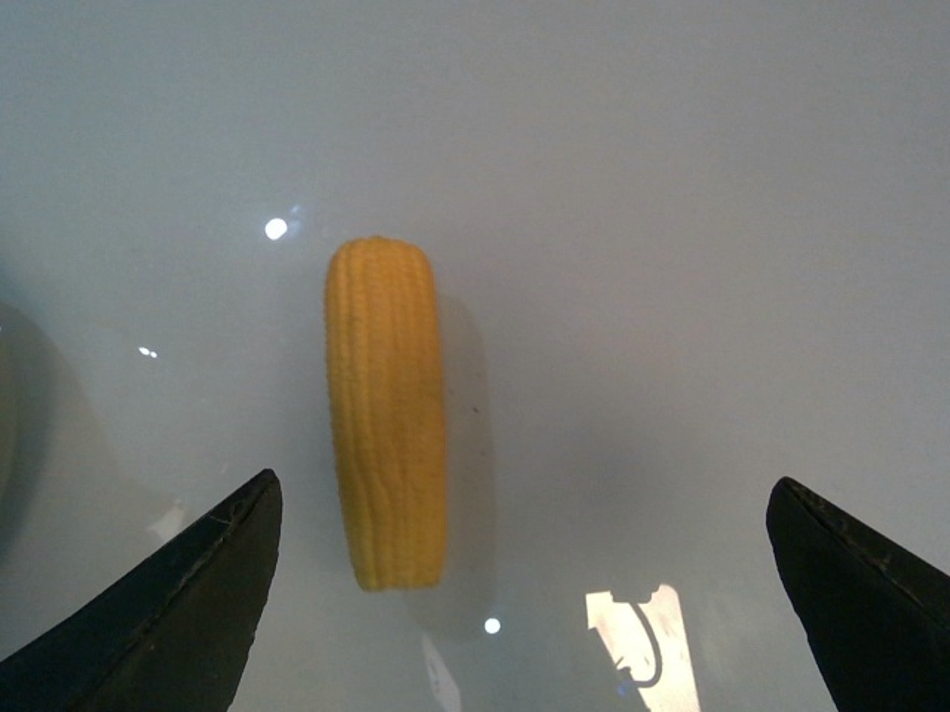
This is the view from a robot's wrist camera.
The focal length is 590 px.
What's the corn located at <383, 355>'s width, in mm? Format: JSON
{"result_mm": 40}

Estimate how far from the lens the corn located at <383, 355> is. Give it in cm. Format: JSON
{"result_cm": 21.2}

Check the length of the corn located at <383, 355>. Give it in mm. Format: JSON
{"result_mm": 127}

